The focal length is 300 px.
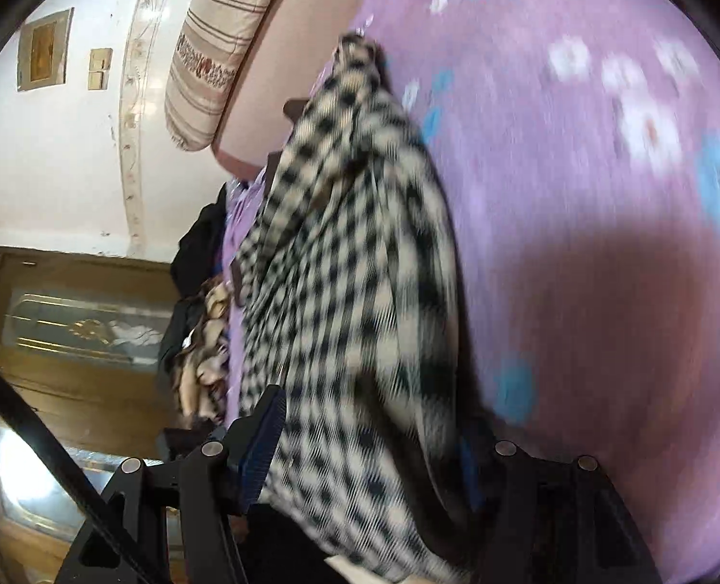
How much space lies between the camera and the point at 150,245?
1357mm

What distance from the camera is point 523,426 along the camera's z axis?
7.5 centimetres

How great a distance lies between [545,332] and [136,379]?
1.446 m

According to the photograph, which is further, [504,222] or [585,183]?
[504,222]

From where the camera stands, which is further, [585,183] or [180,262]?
[180,262]

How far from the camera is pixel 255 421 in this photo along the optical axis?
3.40 inches

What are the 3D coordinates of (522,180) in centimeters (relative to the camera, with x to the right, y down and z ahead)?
(5.5, -3.9, 8.5)

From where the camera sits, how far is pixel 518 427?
7.6 cm

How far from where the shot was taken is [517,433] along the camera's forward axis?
0.252ft

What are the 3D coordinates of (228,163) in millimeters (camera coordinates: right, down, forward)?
(-368, -368, 723)

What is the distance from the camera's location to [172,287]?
1.303 meters

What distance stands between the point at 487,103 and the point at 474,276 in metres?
0.076

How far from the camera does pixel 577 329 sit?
6.4 cm

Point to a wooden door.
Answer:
[64,319]

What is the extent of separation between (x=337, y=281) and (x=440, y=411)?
12.1 cm

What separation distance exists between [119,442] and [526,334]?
1.430 meters

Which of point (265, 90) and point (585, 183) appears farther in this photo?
point (265, 90)

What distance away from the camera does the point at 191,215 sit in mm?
1235
